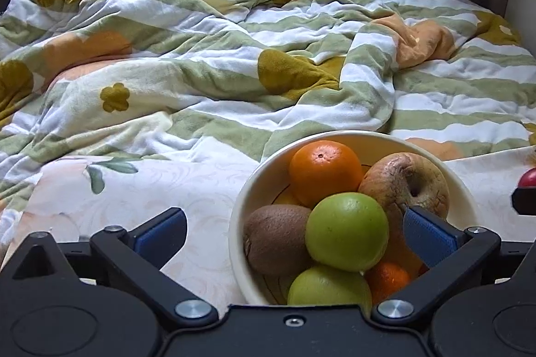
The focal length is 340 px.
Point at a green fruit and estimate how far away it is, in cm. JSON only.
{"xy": [346, 231], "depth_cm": 19.1}
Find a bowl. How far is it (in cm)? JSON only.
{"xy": [267, 181], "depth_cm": 27.4}
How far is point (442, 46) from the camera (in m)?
0.789
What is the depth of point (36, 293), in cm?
5.4
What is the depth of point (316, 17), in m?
0.897
